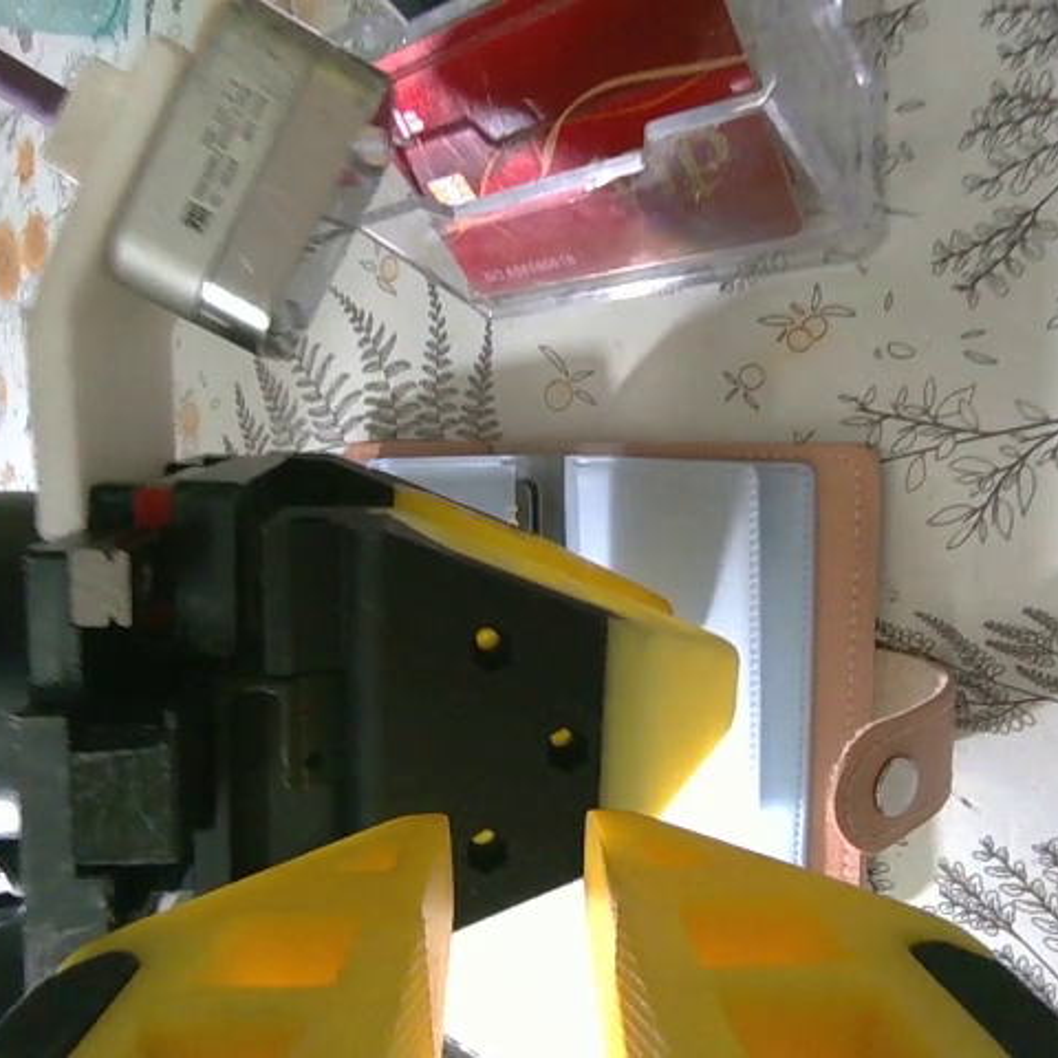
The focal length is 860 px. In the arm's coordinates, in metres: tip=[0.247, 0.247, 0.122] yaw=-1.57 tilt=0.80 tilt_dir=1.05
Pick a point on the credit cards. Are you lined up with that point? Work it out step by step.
Credit cards: at (613, 133)
Going straight down, the gripper lands at: (717, 752)
Offset right in the picture: about -0.037 m
Offset up in the picture: about 0.106 m
Picture right, in the arm's axes = (cos(yaw), sin(yaw)) = (cos(-1.57), sin(-1.57)) = (0.001, -1.000)
Picture up, in the arm's axes = (-sin(yaw), cos(yaw)) = (1.000, 0.001)
Move = offset right * picture right + offset up * picture up = -0.037 * (0.001, -1.000) + 0.106 * (1.000, 0.001) = (0.106, 0.037) m
New position = tip + move = (0.247, 0.247) + (0.106, 0.037) = (0.353, 0.284) m
Length of the move = sqrt(0.106^2 + 0.037^2) = 0.112 m
Lined up (within 0.02 m)? 0.112 >= 0.02, so no
